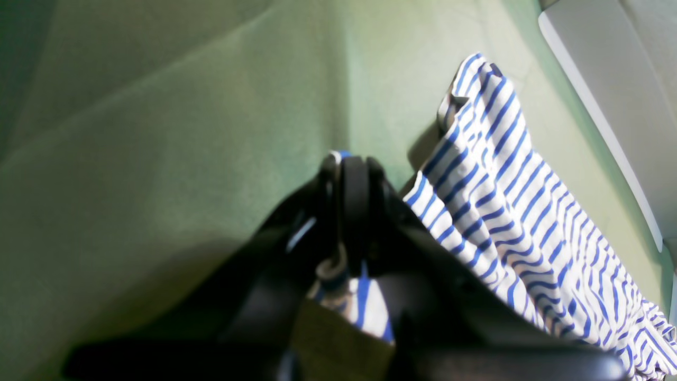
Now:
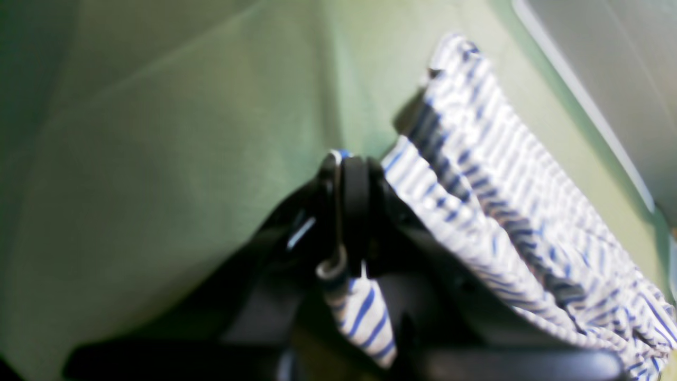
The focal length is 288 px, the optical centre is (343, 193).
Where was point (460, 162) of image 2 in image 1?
[479, 205]
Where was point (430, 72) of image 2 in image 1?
[451, 98]
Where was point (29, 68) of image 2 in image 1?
out of view
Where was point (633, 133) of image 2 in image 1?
[651, 168]
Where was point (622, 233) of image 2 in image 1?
[635, 276]
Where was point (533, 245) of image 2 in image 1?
[554, 300]
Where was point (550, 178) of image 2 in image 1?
[569, 217]
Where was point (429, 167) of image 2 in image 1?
[445, 208]
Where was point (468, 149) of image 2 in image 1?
[490, 193]
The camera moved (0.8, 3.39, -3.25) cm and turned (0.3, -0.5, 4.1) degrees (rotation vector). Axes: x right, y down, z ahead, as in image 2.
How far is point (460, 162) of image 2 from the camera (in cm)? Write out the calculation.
In image 1: (479, 205)
Lens distortion: small
Corrected for the turn = (479, 205) rotated by (-0.3, 0.5, -4.1) degrees = (483, 197)
Parallax in y = 197 - 162 = 35 px
Pixels from centre = 197 - 193 = 4 px
Depth = (focal length * move down - pixels from centre * move ahead) / parallax = (288 * 3.39 - 4 * (-3.25)) / 35 = (976.32 - (-13)) / 35 = 989.32 / 35 = 28.3 cm
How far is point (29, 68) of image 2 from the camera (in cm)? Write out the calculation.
In image 1: out of view, so can't triangulate
Estimated depth: about 16.2 cm
